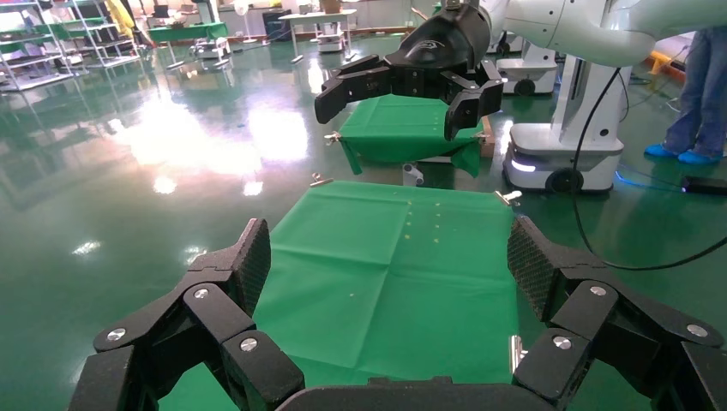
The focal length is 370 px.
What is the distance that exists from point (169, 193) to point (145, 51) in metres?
5.190

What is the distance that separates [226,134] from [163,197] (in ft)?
3.734

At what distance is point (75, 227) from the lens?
2281mm

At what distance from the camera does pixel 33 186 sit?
8.890 feet

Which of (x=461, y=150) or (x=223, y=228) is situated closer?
(x=461, y=150)

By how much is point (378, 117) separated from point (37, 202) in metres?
2.460

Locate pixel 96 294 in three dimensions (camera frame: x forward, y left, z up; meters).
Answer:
(1.813, 1.315, -0.417)

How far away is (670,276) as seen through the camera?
1720mm

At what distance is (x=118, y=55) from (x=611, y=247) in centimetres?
734.3

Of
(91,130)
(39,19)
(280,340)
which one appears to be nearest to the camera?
(280,340)

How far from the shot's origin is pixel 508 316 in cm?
71.6

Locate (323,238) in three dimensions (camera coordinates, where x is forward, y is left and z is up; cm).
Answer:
(94.2, 10.3, -7.2)

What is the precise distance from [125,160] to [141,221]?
1.037m

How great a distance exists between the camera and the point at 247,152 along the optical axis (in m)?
3.154

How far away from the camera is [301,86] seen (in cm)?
484.9

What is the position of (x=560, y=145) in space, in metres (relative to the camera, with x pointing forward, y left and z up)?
(2.319, -1.223, 0.407)

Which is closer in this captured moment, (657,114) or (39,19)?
(657,114)

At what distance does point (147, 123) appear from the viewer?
12.285ft

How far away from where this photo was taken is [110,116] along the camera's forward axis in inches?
155.06

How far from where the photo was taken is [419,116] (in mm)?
1729

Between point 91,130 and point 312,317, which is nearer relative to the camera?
point 312,317

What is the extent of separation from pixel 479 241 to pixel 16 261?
2.459m

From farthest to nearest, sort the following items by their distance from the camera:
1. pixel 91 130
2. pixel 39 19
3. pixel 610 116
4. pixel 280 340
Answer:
1. pixel 39 19
2. pixel 91 130
3. pixel 610 116
4. pixel 280 340
